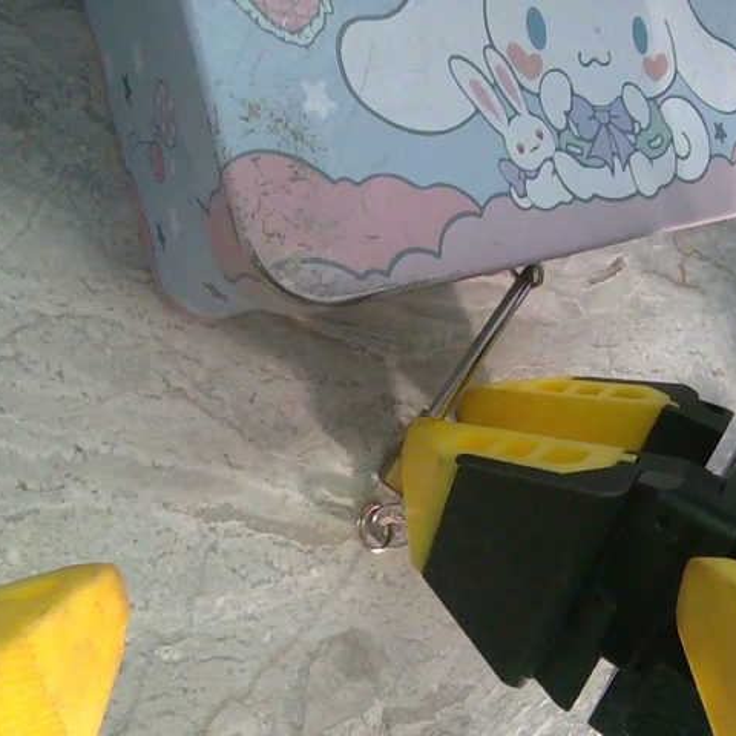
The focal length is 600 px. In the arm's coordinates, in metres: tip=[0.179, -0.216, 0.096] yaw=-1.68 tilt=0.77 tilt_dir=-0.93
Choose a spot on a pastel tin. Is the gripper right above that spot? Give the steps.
Pastel tin: at (399, 170)
Going straight down, the gripper lands at: (213, 506)
Offset right in the image ≈ 0.007 m
Offset up in the image ≈ 0.069 m
Image right, in the arm's axes = (cos(yaw), sin(yaw)) = (cos(-1.68), sin(-1.68)) = (-0.109, -0.994)
Image up, in the arm's axes = (-sin(yaw), cos(yaw)) = (0.994, -0.109)
Move = offset right * image right + offset up * image up = 0.007 * (-0.109, -0.994) + 0.069 * (0.994, -0.109) = (0.068, -0.014) m
Goal = tip + move = (0.179, -0.216) + (0.068, -0.014) = (0.247, -0.230) m
Length of the move = sqrt(0.068^2 + (-0.014)^2) = 0.069 m
Lined up (within 0.02 m)? 0.069 >= 0.02, so no
